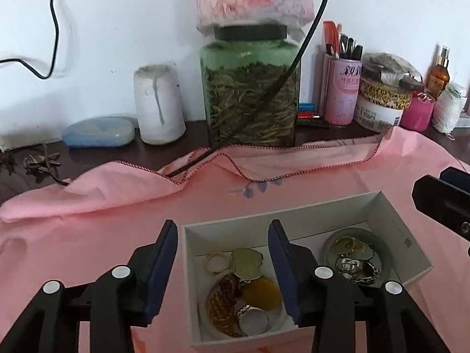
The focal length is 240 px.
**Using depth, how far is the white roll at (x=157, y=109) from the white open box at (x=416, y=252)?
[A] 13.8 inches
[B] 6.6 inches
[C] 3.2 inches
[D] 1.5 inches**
A

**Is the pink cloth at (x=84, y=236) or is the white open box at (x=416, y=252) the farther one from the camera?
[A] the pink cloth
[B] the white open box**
A

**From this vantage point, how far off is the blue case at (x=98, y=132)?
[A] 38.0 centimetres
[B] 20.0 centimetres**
A

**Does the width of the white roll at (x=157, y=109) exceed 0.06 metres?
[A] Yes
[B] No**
A

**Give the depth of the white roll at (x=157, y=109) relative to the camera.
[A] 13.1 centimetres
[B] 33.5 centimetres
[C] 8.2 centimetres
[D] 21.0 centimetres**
B

